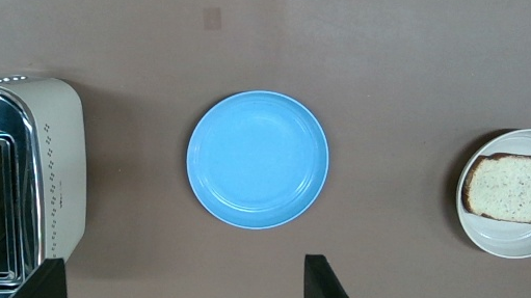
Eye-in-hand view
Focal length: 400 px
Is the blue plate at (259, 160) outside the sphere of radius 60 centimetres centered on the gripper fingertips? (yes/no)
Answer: No
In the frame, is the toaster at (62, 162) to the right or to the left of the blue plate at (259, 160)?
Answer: Left
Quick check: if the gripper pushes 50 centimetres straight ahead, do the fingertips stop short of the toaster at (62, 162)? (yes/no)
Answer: No
